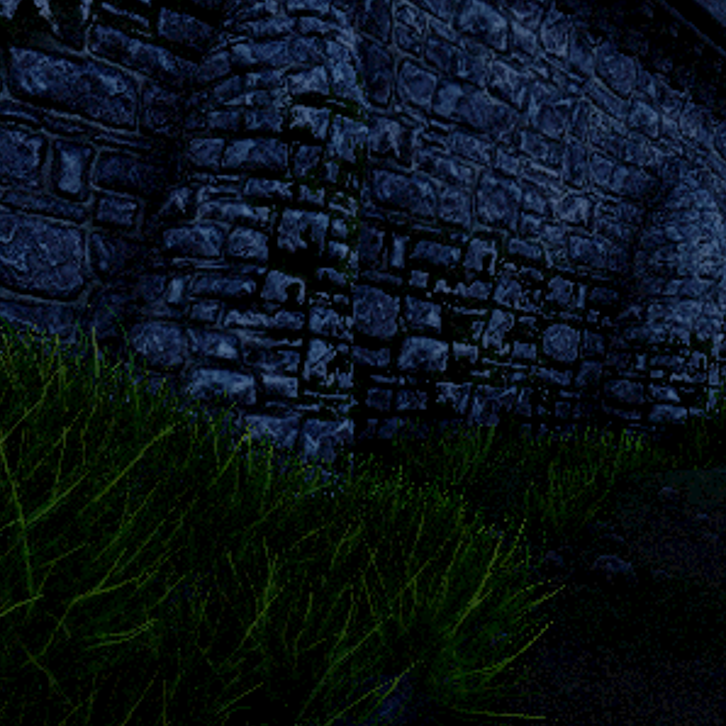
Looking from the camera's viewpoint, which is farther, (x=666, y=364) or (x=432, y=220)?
(x=666, y=364)

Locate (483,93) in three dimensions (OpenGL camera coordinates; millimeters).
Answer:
(1808, 4095, -12043)

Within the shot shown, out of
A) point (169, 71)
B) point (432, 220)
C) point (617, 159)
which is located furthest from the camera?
point (617, 159)

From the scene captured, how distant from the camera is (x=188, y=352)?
819cm

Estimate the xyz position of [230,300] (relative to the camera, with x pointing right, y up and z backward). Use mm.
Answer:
(-1426, 657, -8256)

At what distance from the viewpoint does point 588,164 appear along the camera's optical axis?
14247 millimetres

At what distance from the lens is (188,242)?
837cm

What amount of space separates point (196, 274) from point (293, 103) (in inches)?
82.6

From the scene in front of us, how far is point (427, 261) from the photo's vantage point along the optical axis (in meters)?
11.8

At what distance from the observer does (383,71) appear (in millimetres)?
10625

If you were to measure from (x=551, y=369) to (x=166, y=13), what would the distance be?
30.1 feet

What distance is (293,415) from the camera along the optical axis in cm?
830

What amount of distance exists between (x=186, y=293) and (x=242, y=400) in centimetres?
130

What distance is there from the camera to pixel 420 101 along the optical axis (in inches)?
440

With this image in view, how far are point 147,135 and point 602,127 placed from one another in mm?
9059

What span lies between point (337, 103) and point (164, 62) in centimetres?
193

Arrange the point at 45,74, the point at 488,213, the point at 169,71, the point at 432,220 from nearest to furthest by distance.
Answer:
the point at 45,74 → the point at 169,71 → the point at 432,220 → the point at 488,213

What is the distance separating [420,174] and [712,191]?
9.42 metres

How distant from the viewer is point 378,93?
1063cm

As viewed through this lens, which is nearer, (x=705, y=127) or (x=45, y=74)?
(x=45, y=74)

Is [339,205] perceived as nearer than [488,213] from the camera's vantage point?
Yes

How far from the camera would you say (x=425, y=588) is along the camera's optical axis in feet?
14.1

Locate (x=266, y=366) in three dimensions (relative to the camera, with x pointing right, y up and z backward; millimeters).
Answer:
(-1039, -41, -8245)
